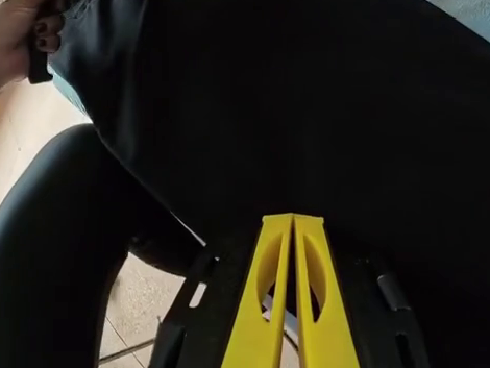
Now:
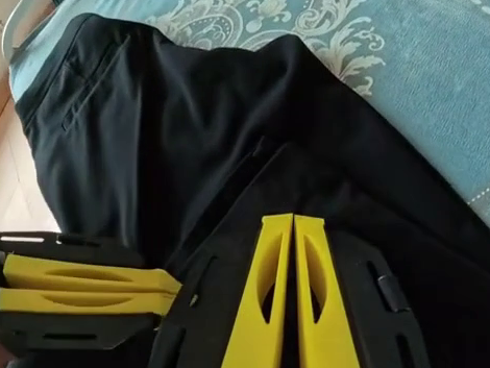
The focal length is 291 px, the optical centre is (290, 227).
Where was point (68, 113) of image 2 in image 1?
[81, 6]
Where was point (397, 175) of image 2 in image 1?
out of view
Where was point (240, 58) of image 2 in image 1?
out of view
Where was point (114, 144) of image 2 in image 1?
[124, 10]
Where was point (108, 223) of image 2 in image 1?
[113, 64]
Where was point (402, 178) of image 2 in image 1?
out of view
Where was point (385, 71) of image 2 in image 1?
out of view
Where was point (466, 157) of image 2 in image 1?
out of view
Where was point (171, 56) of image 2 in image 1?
out of view
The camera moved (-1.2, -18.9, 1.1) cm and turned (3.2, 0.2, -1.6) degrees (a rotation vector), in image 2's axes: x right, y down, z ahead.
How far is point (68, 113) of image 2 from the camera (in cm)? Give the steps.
Match in image 1: (81, 6)
Lens distortion: too large to triangulate
Depth by eye ~ 33.3 cm
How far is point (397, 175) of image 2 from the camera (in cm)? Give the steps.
Match in image 1: out of view, so can't triangulate
Depth by eye ~ 23.4 cm
